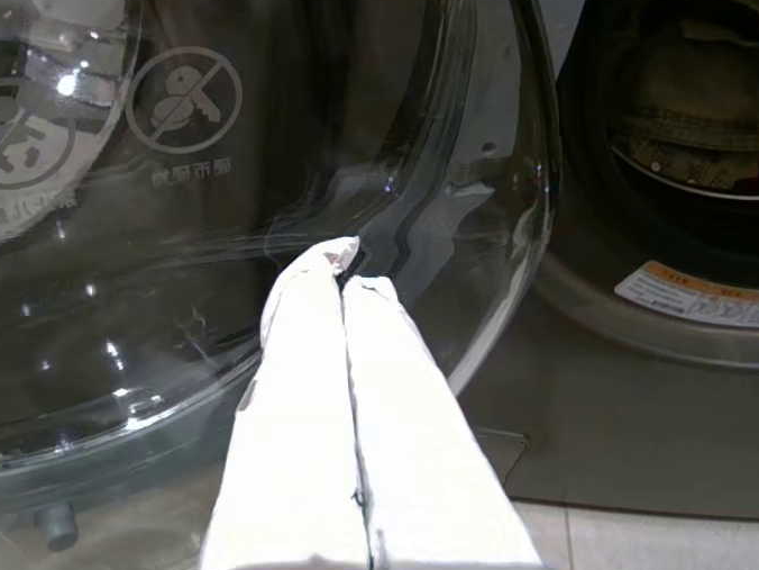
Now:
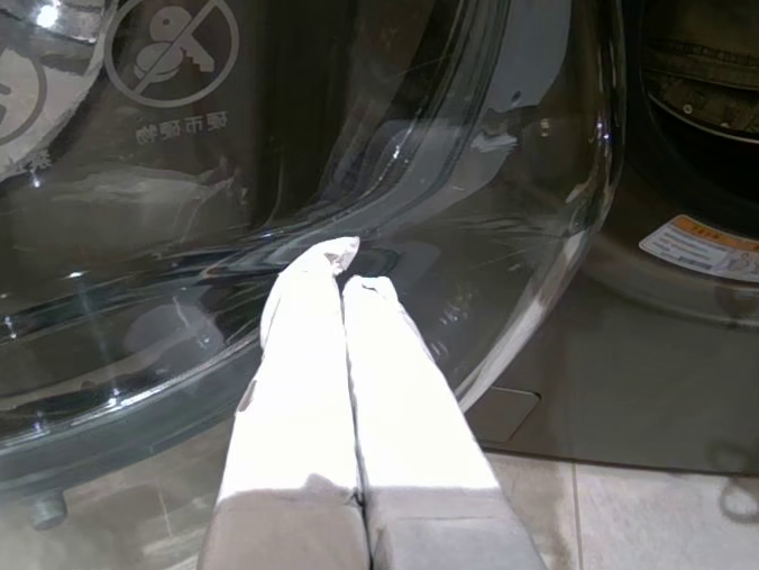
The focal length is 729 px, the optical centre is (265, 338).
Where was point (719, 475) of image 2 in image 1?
[709, 519]
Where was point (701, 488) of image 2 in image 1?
[692, 532]
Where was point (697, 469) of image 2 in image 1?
[688, 513]
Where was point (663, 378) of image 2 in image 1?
[645, 418]
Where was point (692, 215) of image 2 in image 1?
[662, 261]
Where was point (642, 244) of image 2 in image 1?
[618, 289]
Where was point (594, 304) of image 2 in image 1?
[578, 348]
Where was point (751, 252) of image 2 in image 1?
[719, 296]
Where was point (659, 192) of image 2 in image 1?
[630, 242]
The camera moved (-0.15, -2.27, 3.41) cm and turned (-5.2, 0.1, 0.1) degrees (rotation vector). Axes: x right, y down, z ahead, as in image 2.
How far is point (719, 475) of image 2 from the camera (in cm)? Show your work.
In image 1: (709, 519)
Lens distortion: too large to triangulate
Depth ≈ 78.4 cm
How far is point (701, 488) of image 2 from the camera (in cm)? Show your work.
In image 1: (692, 532)
Lens distortion: small
Without the rotation = (692, 532) rotated by (5.2, -0.1, -0.1) degrees = (682, 462)
Disparity in y = 462 - 488 = -26 px
Pixels from centre = 462 - 338 = 124 px
Depth = (focal length * move down - pixels from centre * move ahead) / disparity = (729 * (-2.27) - 124 * 3.41) / (-26) = (-1654.83 - 422.84) / (-26) = -2077.67 / (-26) = 79.9 cm
